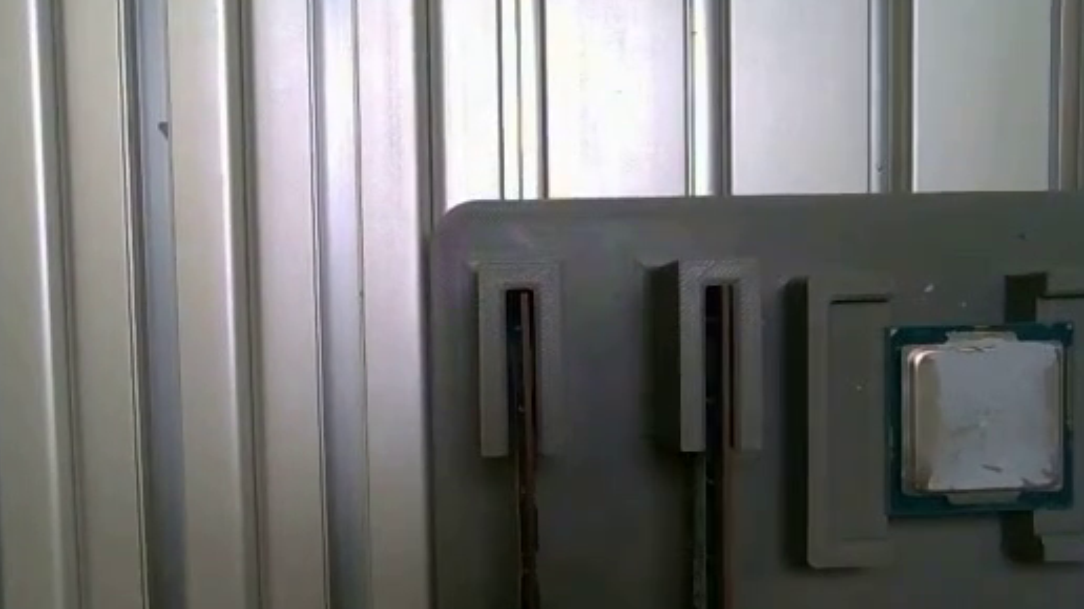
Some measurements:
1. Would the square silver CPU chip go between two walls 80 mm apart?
Yes
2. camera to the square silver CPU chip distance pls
The camera is 160 mm from the square silver CPU chip.
